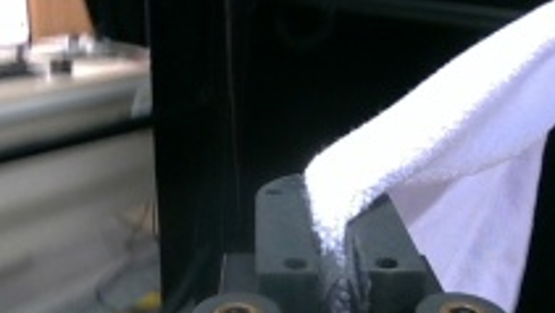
the spot at pixel x=64, y=177 range from camera	1.72 m
larger camera distance the spot at pixel x=127, y=172 or the spot at pixel x=201, y=59	The spot at pixel x=127, y=172
viewer distance to the spot at pixel x=51, y=261	1.76 m
closer: the spot at pixel x=461, y=298 or the spot at pixel x=3, y=251	The spot at pixel x=461, y=298
the spot at pixel x=343, y=259 depth from viewpoint	0.09 m
